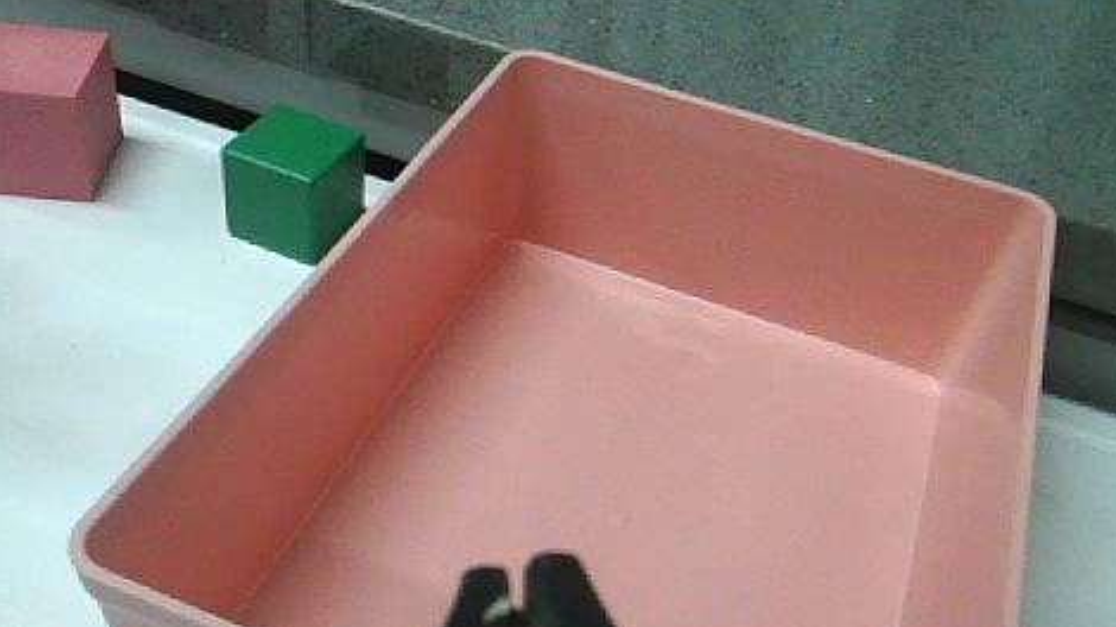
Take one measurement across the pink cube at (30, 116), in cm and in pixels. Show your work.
Real span ≈ 8.0 cm
Endpoints: (24, 193), (39, 27)
Apparent span = sqrt((39 - 24)^2 + (193 - 27)^2) = 167 px
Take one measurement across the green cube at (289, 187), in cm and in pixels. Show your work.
Real span ≈ 6.5 cm
Endpoints: (269, 247), (315, 117)
Apparent span = sqrt((315 - 269)^2 + (247 - 117)^2) = 138 px
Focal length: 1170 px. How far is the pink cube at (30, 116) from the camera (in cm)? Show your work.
Depth = focal length * real span / apparent span = 1170 * 8.0 / 167 = 56.0 cm
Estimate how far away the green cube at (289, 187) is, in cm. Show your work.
Depth = focal length * real span / apparent span = 1170 * 6.5 / 138 = 55.1 cm
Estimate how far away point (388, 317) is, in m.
0.456
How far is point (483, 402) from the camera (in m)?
0.491
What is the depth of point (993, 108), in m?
0.548
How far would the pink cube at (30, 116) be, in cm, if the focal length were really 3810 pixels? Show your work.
Depth = focal length * real span / apparent span = 3810 * 8.0 / 167 = 182.5 cm
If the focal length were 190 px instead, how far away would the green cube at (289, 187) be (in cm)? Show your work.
Depth = focal length * real span / apparent span = 190 * 6.5 / 138 = 8.9 cm
